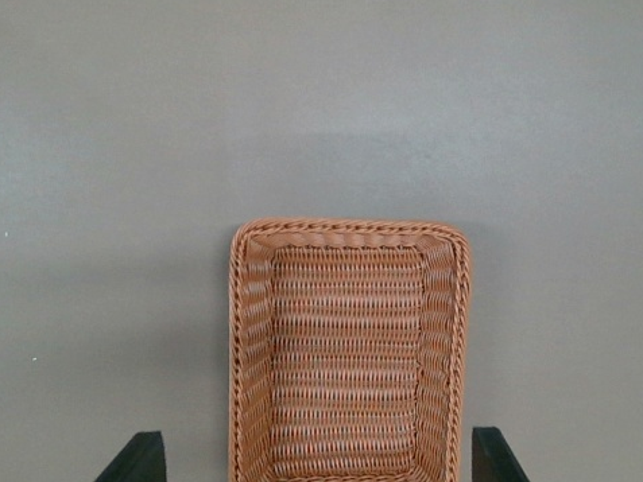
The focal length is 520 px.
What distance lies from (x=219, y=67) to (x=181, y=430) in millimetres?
413

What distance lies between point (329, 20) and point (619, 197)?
1.243ft

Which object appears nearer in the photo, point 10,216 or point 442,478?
point 442,478

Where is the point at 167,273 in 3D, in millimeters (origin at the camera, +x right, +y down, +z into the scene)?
(-172, 37, 597)

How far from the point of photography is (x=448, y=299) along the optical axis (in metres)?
0.54

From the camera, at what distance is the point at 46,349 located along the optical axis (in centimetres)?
60.9

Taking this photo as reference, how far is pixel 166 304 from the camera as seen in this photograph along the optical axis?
0.60 m

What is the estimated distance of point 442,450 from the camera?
553 millimetres

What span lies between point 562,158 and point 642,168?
9.3 centimetres

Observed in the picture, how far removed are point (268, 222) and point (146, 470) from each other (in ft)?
1.33

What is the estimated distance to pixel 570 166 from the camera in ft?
1.87

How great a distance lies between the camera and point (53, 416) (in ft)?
2.02

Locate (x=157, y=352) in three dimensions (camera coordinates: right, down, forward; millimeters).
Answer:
(-187, 127, 606)

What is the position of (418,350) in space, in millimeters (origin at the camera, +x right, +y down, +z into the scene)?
(111, 126, 589)

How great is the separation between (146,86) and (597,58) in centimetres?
49.5

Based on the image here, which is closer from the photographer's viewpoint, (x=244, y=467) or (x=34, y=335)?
(x=244, y=467)

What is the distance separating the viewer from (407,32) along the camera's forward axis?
562 millimetres

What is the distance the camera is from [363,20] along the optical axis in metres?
0.56

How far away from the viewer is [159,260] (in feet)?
1.95

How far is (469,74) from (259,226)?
0.28 metres
